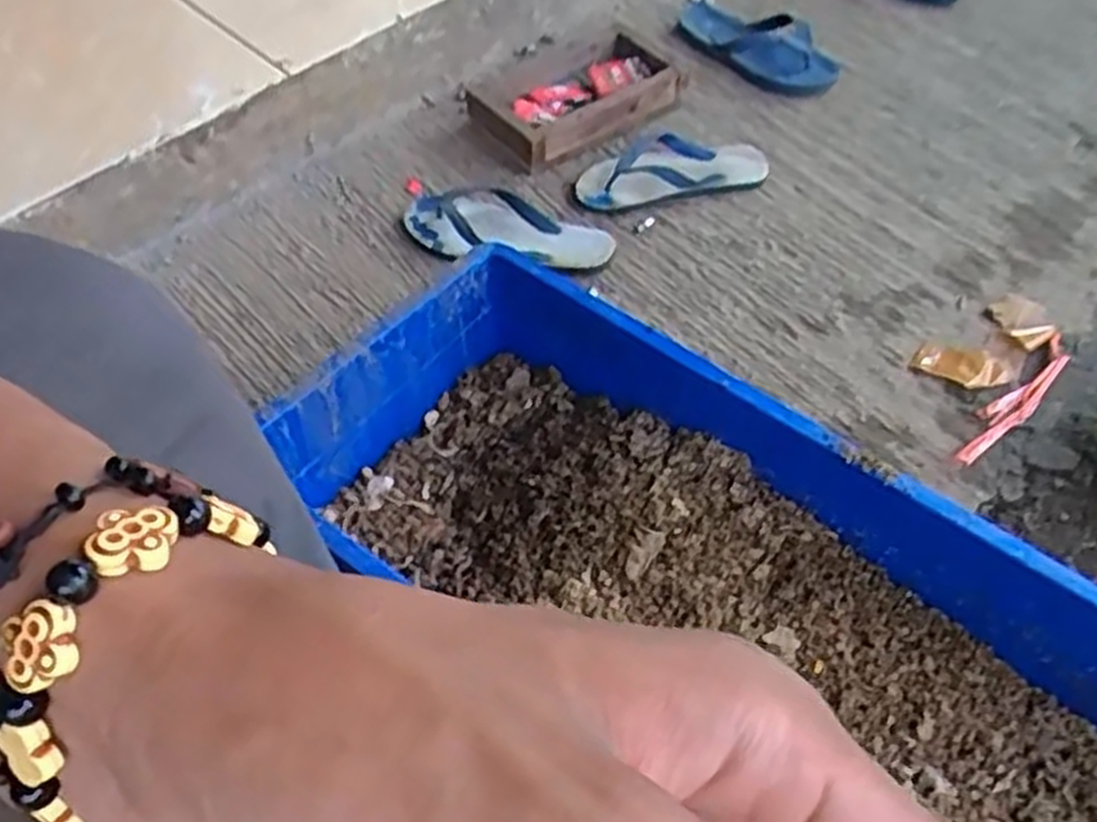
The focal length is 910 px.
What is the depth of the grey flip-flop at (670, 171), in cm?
115.7
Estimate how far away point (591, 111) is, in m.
1.18
